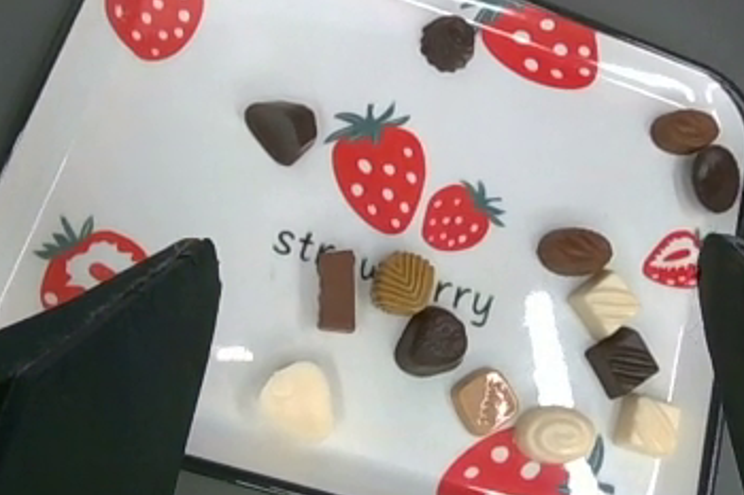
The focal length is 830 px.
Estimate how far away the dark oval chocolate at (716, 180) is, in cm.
44.1
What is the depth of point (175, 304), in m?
0.128
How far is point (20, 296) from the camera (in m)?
0.347
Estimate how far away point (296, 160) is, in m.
0.395
